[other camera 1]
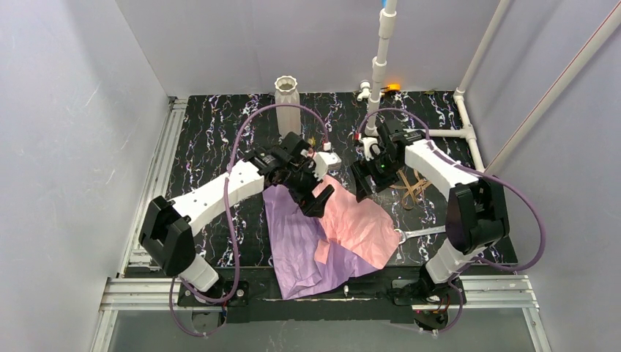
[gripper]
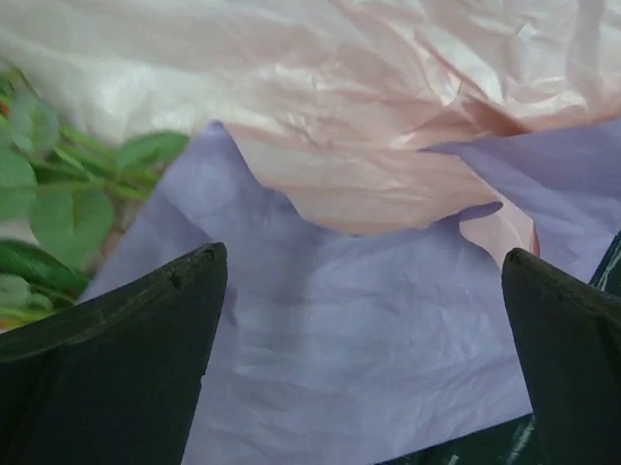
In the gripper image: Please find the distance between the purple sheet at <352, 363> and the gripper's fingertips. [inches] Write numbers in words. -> five inches
